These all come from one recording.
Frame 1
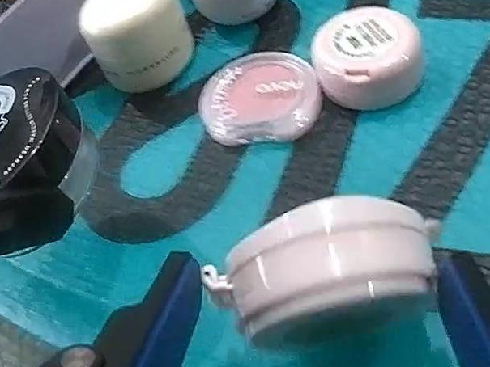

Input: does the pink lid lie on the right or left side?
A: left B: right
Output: B
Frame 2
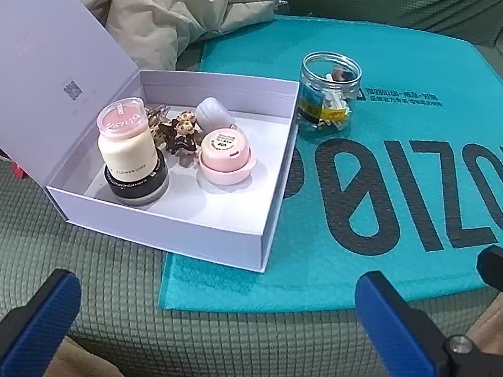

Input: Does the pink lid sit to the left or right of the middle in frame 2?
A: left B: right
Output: A
